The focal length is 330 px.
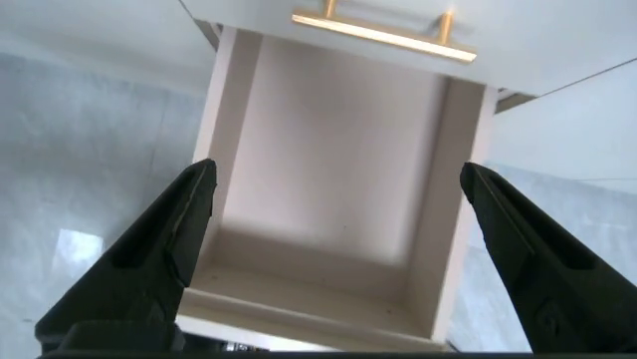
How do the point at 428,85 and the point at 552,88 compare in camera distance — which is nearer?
the point at 552,88

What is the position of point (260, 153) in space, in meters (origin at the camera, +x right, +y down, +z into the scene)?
(-0.091, -0.039, 0.530)

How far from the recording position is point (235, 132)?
0.491 meters

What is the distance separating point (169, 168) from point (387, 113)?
65.0cm

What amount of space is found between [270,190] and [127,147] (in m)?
0.593

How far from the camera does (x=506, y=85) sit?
0.369m

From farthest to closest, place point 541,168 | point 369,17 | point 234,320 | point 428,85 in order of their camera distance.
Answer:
point 541,168 > point 428,85 > point 234,320 > point 369,17

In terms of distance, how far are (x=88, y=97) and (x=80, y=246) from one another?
1.391 feet

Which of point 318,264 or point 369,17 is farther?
point 318,264

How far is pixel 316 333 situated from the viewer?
1.306 ft

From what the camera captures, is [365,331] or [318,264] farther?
[318,264]

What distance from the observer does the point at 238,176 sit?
53.0 cm

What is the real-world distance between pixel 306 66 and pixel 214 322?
0.389m

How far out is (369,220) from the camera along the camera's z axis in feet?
1.770

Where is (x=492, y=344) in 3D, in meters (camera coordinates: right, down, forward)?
(0.496, 0.474, 0.903)

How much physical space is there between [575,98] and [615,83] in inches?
2.00

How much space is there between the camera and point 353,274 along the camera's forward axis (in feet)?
1.775

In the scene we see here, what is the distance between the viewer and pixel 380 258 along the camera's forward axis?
54.2cm

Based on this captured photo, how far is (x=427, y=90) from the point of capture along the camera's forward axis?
52.7 centimetres

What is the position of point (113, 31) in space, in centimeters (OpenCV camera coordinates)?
(-28.4, -20.4, 45.3)

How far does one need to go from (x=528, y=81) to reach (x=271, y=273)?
17.61 inches

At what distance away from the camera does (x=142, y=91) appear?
35.46 inches

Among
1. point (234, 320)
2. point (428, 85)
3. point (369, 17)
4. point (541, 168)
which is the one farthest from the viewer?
point (541, 168)
